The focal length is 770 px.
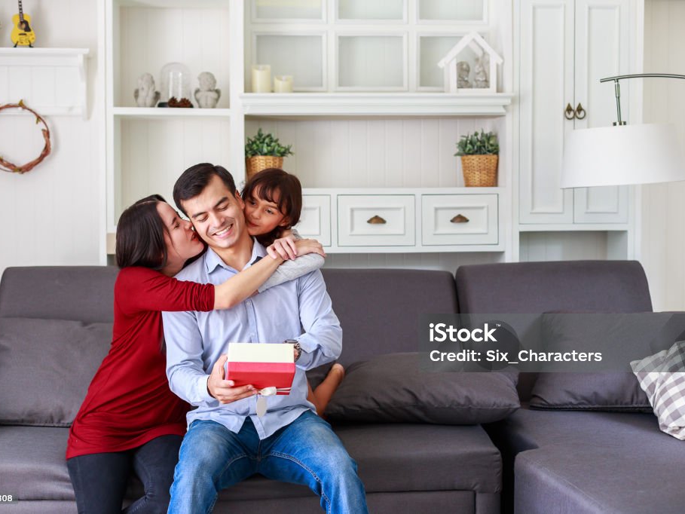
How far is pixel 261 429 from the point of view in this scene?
1867mm

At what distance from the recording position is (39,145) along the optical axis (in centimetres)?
333

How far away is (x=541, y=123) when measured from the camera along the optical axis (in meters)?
3.24

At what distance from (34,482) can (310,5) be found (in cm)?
224

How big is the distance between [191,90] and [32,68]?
681 mm

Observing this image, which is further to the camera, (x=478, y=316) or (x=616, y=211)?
(x=616, y=211)

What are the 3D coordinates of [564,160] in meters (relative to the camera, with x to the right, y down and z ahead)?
(0.85, -0.37, 2.93)

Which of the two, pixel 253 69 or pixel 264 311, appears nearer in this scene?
pixel 264 311

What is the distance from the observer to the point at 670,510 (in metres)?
1.62

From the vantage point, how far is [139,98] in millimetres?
3184

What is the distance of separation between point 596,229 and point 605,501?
1.80 meters

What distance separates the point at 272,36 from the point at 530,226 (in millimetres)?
1381

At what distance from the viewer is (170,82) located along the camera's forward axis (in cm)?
321

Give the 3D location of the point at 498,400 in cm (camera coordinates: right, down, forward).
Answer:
(45, 42, 223)

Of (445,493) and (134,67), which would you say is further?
(134,67)

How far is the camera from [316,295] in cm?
198

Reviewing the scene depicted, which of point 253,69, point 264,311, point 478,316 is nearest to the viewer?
point 264,311

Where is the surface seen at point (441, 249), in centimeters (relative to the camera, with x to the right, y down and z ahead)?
(42, -3, 323)

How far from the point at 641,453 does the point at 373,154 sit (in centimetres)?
190

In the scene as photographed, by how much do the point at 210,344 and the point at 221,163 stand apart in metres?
1.66

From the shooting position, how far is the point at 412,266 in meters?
3.53

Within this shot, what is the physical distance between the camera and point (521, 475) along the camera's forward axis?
6.70 ft

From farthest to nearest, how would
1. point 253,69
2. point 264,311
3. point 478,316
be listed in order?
point 253,69, point 478,316, point 264,311
